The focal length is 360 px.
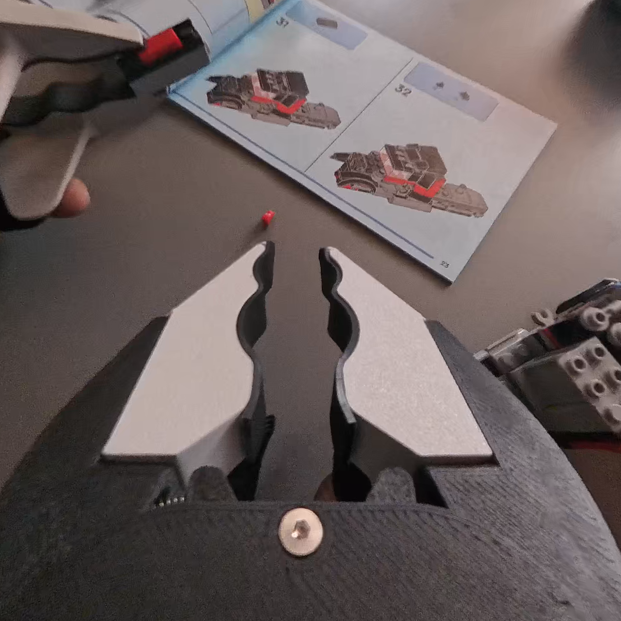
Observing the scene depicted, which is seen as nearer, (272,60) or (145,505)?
(145,505)

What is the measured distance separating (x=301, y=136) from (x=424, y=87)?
85mm

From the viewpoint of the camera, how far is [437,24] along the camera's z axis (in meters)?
0.231

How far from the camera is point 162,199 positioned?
187mm

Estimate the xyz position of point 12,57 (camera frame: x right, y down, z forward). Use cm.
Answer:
(-9.9, -8.5, 11.2)

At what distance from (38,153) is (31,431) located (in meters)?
0.115

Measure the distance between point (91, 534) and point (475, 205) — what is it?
0.199 metres

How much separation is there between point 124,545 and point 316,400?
0.369 ft

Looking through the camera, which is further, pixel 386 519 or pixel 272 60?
pixel 272 60

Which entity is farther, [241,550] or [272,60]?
[272,60]

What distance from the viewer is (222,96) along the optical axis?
207 mm

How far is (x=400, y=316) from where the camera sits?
0.098 metres

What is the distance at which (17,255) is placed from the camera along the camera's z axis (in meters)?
0.176

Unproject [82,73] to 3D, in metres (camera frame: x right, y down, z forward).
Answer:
(-0.141, -0.148, 0.209)

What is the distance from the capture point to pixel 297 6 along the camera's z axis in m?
0.232

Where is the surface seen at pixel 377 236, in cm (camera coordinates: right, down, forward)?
(3.4, -3.9, 18.3)

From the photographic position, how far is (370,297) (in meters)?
0.105

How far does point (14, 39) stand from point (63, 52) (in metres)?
0.013

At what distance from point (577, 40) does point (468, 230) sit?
17.3 cm

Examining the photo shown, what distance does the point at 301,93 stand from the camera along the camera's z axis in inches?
8.25

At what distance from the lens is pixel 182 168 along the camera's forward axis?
0.193 metres
